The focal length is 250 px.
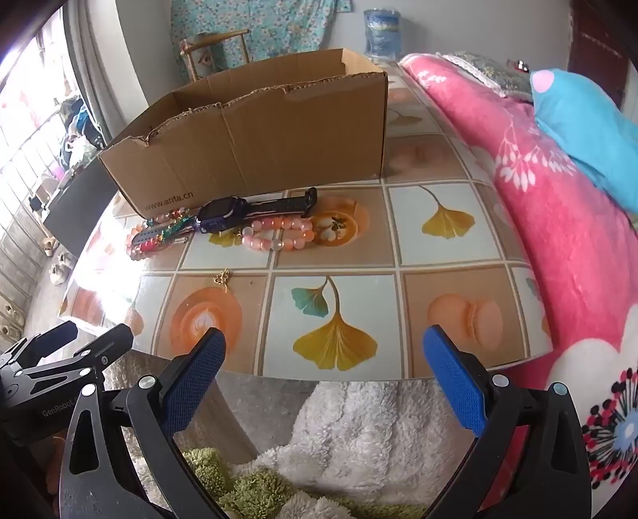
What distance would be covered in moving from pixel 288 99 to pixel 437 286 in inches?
7.43

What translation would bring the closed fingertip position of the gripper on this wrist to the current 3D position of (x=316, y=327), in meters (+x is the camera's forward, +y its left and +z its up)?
(0.035, 0.008, -0.008)

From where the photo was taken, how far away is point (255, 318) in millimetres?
172

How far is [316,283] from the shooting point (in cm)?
18.4

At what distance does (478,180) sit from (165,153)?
1.084 feet

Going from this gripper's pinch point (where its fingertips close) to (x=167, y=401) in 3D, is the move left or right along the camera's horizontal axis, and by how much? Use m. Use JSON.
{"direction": "left", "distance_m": 0.053}

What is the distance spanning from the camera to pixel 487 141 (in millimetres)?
284

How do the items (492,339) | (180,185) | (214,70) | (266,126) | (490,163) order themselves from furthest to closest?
(214,70) > (490,163) > (180,185) > (266,126) > (492,339)

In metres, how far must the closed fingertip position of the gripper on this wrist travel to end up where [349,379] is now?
0.041

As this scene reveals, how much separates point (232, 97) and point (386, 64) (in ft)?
1.539

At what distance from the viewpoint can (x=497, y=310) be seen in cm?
15.2

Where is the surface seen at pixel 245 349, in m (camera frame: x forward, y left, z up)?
(0.159, 0.057, -0.061)

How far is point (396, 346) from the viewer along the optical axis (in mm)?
151

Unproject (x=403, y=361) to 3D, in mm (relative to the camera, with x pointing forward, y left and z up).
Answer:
(145, -50, -64)

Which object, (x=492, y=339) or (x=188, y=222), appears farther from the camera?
(x=188, y=222)

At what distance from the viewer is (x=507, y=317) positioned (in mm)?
147

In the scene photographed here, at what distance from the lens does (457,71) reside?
41.5 centimetres

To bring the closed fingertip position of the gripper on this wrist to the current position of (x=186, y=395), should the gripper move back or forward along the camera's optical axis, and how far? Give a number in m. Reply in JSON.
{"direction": "back", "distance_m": 0.061}

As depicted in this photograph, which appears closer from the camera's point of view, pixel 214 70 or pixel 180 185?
pixel 180 185

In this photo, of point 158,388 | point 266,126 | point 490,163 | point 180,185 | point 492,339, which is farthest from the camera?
point 490,163

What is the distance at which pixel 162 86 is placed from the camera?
1103mm

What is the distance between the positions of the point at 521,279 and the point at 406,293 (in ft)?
0.354

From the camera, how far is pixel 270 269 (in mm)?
196

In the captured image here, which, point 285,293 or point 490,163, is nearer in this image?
point 285,293

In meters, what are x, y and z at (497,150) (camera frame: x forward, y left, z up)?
(0.266, -0.249, 0.163)

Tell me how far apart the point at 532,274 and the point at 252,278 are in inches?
9.80

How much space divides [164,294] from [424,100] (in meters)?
0.482
